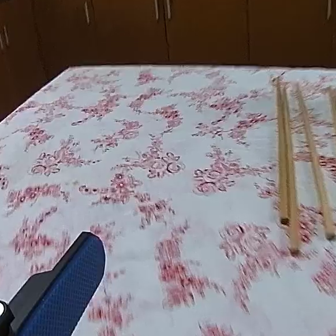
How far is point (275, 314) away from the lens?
0.655 ft

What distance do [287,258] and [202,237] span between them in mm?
64

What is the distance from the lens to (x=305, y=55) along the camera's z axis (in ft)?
4.716

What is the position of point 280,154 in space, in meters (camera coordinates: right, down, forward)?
(0.107, -0.012, 0.327)

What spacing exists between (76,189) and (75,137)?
0.320ft

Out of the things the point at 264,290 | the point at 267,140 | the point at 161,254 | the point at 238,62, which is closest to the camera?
the point at 264,290

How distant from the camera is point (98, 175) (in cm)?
34.4

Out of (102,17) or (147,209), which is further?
(102,17)

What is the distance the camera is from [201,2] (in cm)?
144.7

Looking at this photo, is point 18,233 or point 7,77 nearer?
point 18,233

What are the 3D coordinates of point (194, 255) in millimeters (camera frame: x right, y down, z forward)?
(17, 63, 250)

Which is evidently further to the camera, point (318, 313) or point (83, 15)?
point (83, 15)

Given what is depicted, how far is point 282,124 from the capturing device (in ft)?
1.217

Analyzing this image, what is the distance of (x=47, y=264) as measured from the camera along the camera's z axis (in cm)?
26.1

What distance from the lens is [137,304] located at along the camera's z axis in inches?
8.82

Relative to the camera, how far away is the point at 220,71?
50.3 cm

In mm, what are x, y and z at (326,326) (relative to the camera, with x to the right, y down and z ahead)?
(89, 98, 184)

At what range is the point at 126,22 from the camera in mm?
1610

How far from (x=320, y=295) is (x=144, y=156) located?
218 mm

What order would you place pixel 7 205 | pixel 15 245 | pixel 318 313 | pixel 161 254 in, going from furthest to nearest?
pixel 7 205 > pixel 15 245 > pixel 161 254 > pixel 318 313

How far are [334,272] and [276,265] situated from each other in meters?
0.040

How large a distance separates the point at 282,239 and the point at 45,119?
34.5 cm

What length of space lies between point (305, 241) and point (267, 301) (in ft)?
0.196
